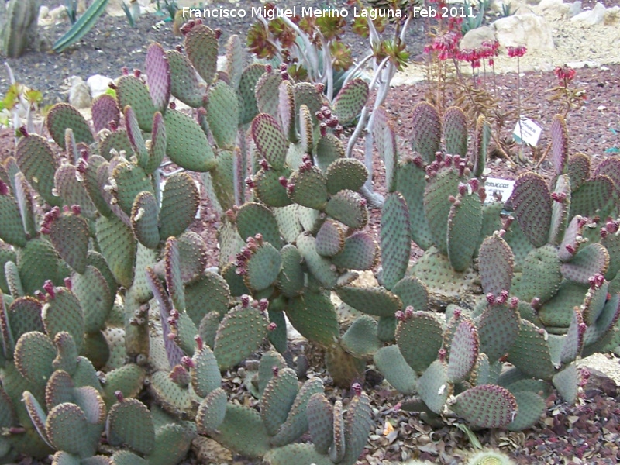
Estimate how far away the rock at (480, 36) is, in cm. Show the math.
Edges: (459, 44), (495, 33)
Physical size ~ 41.1 cm
Size in the image = sqrt((495 - 459)**2 + (44 - 33)**2) = 38 px
Focal length ~ 810 px
Depth = focal length * physical size / size in the image = 810 * 41.1 / 38 = 876.1 cm
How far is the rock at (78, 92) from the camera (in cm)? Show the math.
Edges: (79, 76), (79, 109)
Physical size ~ 31.0 cm
Size in the image = 109 - 76 = 33 px
Depth = focal length * physical size / size in the image = 810 * 31.0 / 33 = 760.9 cm
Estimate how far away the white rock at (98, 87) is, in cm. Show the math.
Edges: (90, 90), (113, 80)
Physical size ~ 25.1 cm
Size in the image = sqrt((113 - 90)**2 + (90 - 80)**2) = 25 px
Depth = focal length * physical size / size in the image = 810 * 25.1 / 25 = 813.2 cm
